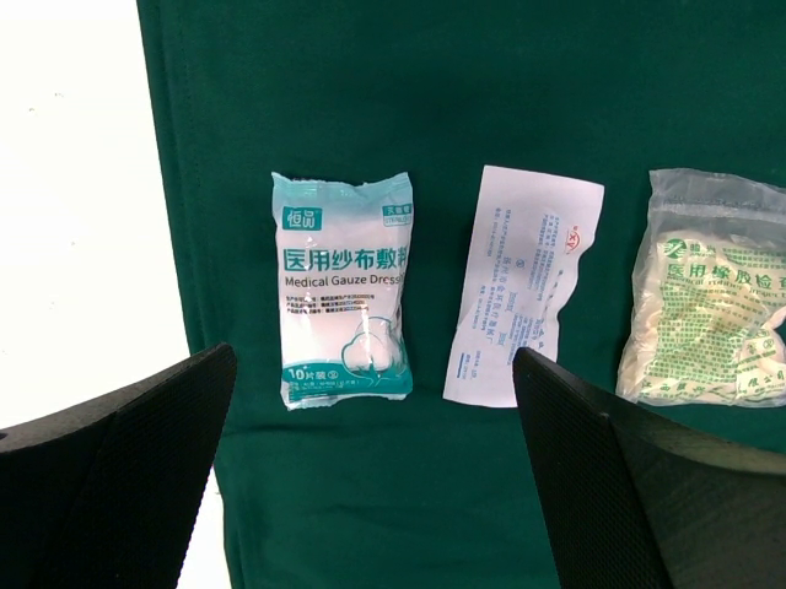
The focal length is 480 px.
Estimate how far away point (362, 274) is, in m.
0.196
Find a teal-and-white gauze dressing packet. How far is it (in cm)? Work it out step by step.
Location: (344, 287)
Edges: (343, 183), (343, 399)
Apparent size = 399 - 183 = 216 px
Actual size ≈ 9.7 cm
Distance = focal length * actual size / apparent size = 480 * 9.7 / 216 = 21.6 cm
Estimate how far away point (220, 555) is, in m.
0.269
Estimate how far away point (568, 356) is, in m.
0.239
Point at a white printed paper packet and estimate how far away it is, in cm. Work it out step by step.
Location: (522, 284)
Edges: (503, 407), (545, 173)
Apparent size = sqrt((545 - 503)^2 + (407 - 173)^2) = 238 px
Actual size ≈ 11.5 cm
Distance = focal length * actual size / apparent size = 480 * 11.5 / 238 = 23.2 cm
